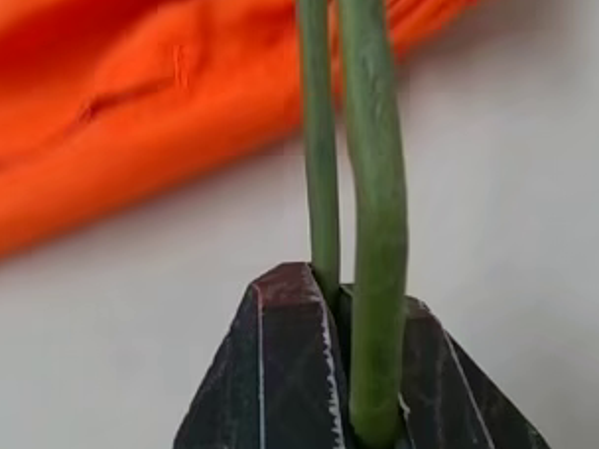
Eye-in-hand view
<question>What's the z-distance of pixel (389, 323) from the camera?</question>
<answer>64 mm.</answer>
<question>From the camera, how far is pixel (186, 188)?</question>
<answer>189 mm.</answer>
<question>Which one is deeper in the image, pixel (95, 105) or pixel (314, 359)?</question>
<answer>Pixel (95, 105).</answer>
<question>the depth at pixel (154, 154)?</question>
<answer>184 mm.</answer>
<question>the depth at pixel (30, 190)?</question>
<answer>203 mm.</answer>
